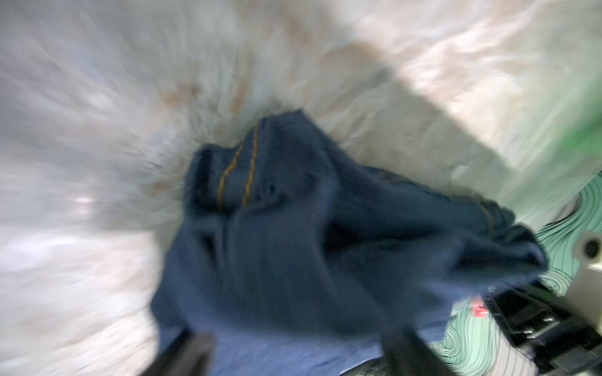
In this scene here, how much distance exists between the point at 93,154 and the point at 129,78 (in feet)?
0.086

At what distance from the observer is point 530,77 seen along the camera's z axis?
0.151 metres

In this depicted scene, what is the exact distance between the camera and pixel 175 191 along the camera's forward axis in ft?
0.281

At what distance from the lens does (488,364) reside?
0.637 meters

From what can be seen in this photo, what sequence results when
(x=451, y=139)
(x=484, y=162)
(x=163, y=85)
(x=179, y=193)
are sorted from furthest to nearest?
1. (x=484, y=162)
2. (x=451, y=139)
3. (x=179, y=193)
4. (x=163, y=85)

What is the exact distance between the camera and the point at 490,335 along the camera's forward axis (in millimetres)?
630

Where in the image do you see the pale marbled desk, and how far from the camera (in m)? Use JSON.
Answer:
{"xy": [82, 146], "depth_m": 0.066}

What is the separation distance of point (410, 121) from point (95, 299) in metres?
0.180

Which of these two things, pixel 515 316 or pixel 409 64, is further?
pixel 515 316

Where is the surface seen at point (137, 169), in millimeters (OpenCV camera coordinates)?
(-57, -8, 75)

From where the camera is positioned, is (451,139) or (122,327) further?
(451,139)

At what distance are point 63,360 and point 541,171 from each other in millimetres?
482

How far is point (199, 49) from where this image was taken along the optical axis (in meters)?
0.065

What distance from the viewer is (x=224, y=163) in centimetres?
8.4

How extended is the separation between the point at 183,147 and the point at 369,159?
0.097 metres

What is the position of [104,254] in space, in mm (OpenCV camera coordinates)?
(-79, 23, 86)

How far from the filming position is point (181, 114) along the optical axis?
72mm

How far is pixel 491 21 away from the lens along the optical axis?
109 millimetres
